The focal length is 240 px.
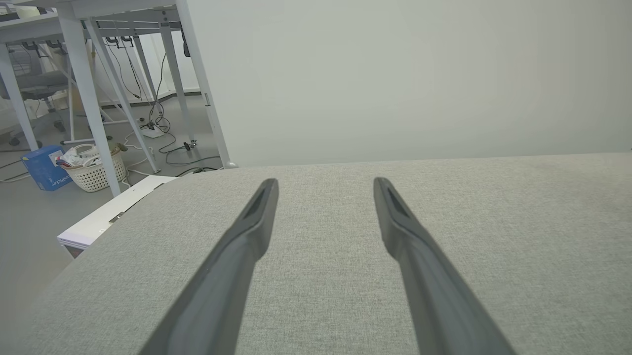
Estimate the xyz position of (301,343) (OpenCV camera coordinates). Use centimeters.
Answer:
(-1.1, 14.1, 19.0)

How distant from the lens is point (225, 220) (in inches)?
12.84

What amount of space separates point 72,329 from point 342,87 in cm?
60.8

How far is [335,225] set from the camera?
29.7cm

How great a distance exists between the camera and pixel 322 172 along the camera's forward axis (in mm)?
429

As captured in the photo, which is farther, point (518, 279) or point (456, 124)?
point (456, 124)

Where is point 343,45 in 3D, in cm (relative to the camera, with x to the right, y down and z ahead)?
(6.5, -28.6, 54.9)

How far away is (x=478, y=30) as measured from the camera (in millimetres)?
502

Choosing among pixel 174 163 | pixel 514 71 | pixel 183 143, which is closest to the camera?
pixel 514 71

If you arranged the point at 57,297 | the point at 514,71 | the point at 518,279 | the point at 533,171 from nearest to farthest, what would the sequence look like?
1. the point at 518,279
2. the point at 57,297
3. the point at 533,171
4. the point at 514,71

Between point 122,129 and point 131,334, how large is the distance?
2.505 meters

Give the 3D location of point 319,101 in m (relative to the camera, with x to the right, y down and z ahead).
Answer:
(0.010, -0.176, 0.624)

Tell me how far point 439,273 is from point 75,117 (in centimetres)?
310.7

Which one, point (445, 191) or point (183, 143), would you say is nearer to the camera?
point (445, 191)

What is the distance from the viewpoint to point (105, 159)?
3.072 ft

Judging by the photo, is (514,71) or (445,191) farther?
(514,71)

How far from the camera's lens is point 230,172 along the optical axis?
0.470m

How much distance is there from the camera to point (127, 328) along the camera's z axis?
0.211m

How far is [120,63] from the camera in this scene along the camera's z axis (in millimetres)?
2224

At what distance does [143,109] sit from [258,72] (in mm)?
2381

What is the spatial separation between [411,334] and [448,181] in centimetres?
24.5

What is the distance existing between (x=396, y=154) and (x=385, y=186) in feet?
2.025

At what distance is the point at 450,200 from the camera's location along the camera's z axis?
319mm
